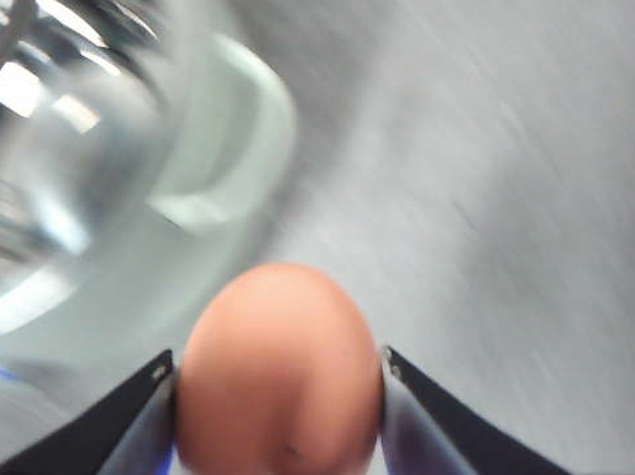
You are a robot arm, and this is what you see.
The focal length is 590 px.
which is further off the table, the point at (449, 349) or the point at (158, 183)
the point at (158, 183)
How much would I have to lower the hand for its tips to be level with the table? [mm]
189 millimeters
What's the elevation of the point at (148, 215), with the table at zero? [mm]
125 millimeters
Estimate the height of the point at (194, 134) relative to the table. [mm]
125 millimeters
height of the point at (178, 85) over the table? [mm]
136 millimeters
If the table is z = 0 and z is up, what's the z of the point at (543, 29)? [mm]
0 millimeters
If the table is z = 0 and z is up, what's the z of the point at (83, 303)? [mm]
113 millimeters
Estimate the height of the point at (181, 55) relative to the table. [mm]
136 millimeters
